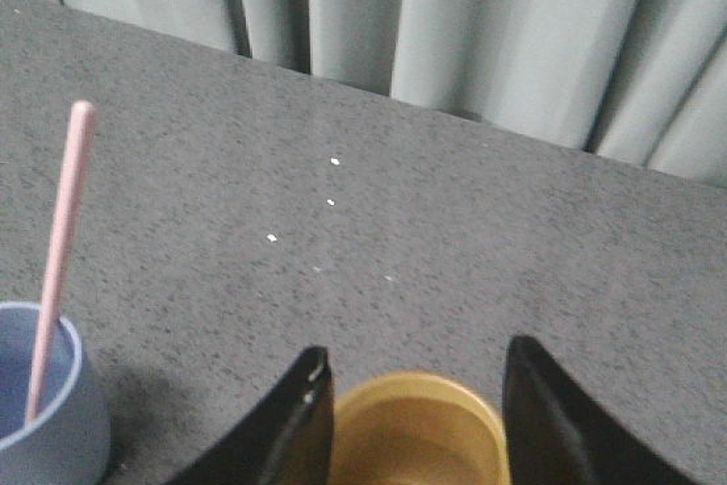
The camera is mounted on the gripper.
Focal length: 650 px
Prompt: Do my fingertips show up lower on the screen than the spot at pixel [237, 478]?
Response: no

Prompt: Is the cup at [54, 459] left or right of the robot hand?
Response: left

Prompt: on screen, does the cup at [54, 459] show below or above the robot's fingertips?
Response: below

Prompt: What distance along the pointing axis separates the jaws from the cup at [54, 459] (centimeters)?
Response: 14 cm

